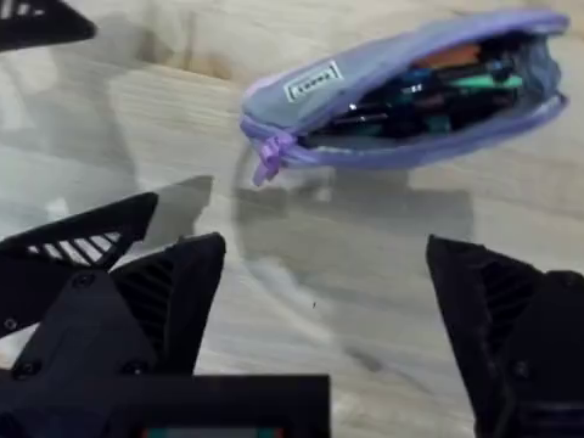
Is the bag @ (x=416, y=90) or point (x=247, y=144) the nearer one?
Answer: the bag @ (x=416, y=90)
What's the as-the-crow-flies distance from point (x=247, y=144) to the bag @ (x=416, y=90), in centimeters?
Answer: 14.0 cm
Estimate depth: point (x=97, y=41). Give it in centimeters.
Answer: 36.1 cm
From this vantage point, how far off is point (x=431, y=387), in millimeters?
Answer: 392 mm
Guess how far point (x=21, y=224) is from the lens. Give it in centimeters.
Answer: 39.3 cm
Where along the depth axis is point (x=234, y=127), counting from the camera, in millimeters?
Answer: 364 mm
